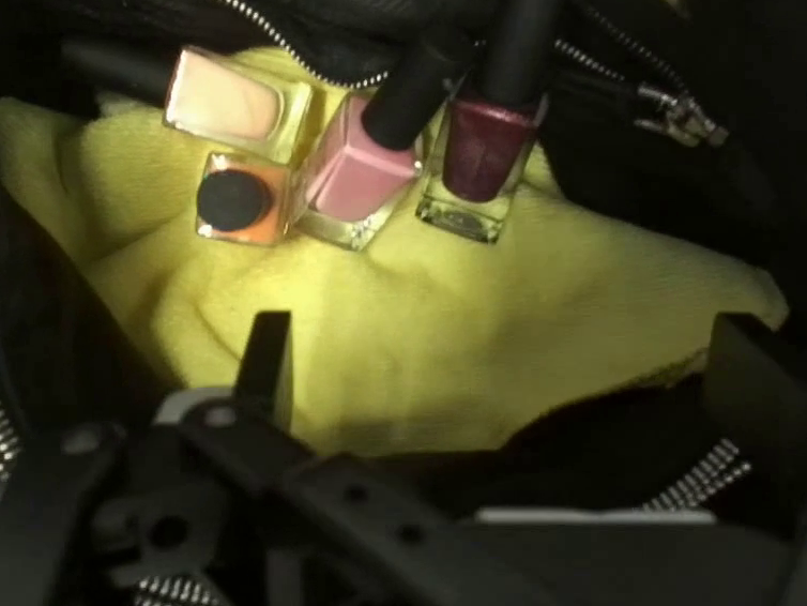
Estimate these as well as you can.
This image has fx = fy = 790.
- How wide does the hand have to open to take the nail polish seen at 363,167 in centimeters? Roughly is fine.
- 3 cm
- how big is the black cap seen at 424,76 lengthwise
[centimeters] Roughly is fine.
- 4 cm
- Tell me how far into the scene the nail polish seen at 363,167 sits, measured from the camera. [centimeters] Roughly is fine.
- 23 cm
